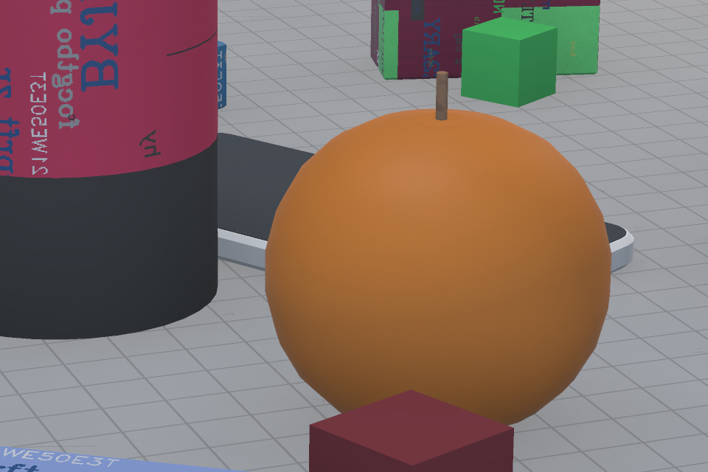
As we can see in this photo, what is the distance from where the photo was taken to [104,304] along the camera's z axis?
2.271 ft

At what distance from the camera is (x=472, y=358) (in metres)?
0.603

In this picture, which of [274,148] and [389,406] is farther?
[274,148]

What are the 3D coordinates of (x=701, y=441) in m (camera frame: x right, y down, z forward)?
(0.076, 0.045, 0.636)

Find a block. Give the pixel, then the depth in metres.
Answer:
[509,61], 0.890 metres

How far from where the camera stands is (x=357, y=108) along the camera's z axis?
89.0 cm

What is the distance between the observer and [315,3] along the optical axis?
1019mm

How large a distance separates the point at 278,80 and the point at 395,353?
1.076 ft

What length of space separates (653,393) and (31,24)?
0.165m

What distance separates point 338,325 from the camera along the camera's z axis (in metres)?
0.607

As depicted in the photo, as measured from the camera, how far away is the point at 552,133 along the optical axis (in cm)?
86.6

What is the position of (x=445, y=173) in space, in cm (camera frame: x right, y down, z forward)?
(1.9, -1.3, 60.5)

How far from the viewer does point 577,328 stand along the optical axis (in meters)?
0.614

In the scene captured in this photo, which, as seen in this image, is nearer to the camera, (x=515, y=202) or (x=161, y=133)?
(x=515, y=202)

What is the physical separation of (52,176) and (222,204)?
95 mm

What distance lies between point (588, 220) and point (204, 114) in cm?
12.1

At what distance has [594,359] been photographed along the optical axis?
68.4 cm

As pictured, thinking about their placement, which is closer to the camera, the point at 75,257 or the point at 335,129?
the point at 75,257
